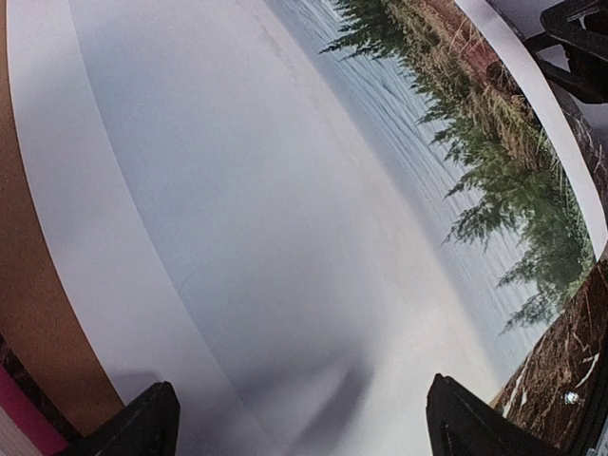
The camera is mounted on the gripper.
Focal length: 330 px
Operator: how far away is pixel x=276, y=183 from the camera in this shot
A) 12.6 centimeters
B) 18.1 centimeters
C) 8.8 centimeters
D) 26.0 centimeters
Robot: A
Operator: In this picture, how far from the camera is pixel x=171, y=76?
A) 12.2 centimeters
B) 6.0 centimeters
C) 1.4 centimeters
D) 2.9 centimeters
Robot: A
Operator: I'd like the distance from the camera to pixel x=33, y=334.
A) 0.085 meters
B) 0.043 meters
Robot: A
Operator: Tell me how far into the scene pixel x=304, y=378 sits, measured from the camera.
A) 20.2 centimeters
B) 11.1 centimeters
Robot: B
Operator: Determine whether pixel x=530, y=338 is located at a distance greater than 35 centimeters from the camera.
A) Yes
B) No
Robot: B
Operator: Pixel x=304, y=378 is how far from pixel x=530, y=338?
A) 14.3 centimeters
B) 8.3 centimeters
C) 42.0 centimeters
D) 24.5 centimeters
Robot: A
